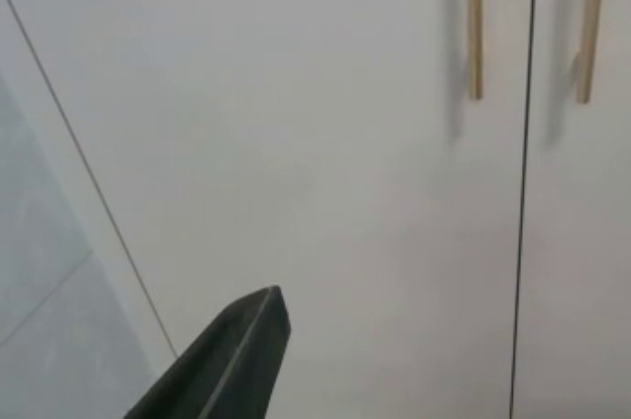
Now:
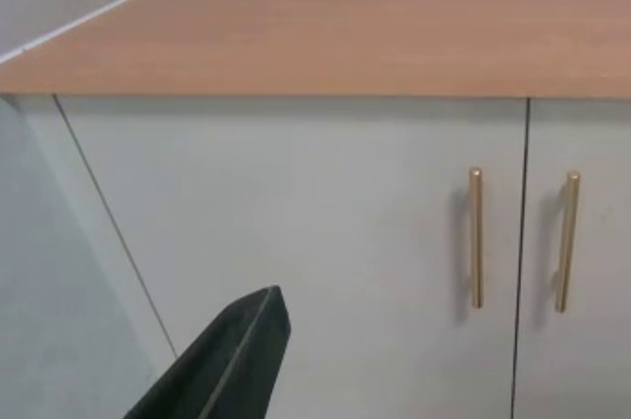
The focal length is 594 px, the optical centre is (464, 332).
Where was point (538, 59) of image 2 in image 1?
out of view
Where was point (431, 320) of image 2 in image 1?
[418, 135]
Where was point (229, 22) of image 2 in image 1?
out of view
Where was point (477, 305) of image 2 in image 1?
[476, 98]
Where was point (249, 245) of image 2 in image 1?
[185, 19]
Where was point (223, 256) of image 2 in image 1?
[154, 40]
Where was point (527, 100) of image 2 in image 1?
out of view
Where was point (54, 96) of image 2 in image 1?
out of view
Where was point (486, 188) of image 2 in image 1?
out of view
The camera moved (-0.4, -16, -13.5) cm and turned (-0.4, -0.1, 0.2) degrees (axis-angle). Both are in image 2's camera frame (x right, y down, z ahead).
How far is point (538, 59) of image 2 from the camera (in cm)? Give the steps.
Match in image 1: out of view, so can't triangulate
Depth by eye: about 48.7 cm
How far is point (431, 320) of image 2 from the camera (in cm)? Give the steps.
Match in image 1: (418, 135)
Lens distortion: small
With the camera's turn undone = (418, 135) rotated by (0.4, 0.1, -0.2) degrees = (418, 131)
Parallax in y = 131 - 320 = -189 px
Pixels from centre = 131 - 332 = -201 px
Depth = (focal length * move down - pixels from centre * move ahead) / parallax = (594 * (-16) - (-201) * (-13.5)) / (-189) = (-9504 - 2713.5) / (-189) = -12217.5 / (-189) = 64.6 cm
